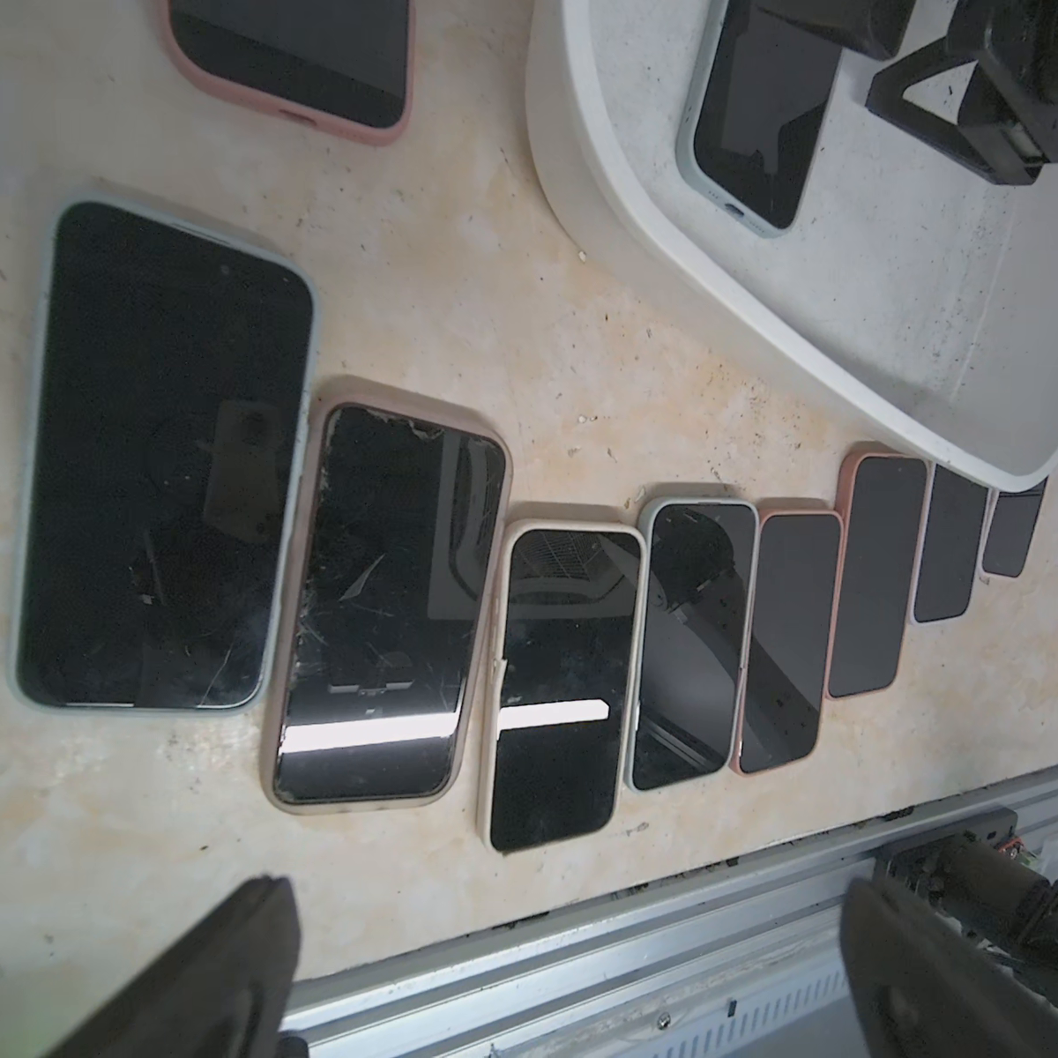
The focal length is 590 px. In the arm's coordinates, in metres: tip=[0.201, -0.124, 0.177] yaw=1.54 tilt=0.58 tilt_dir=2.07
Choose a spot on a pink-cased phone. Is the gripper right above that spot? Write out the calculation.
Pink-cased phone: pixel (216, 85)
Where the gripper would land: (347, 623)
Error right in the image ≈ -0.029 m
Error up in the image ≈ 0.169 m
Image right, in the arm's axes = (cos(yaw), sin(yaw)) = (cos(1.54), sin(1.54)) = (0.031, 1.000)
Image up, in the arm's axes = (-sin(yaw), cos(yaw)) = (-1.000, 0.031)
Move = error right × image right + error up × image up = -0.029 × (0.031, 1.000) + 0.169 × (-1.000, 0.031) = (-0.170, -0.024) m
Target = tip + move = (0.201, -0.124) + (-0.170, -0.024) = (0.031, -0.148) m
Length of the move = √((-0.170)² + (-0.024)²) = 0.172 m
Lined up (within 0.02 m)? 0.172 ≥ 0.02, so no
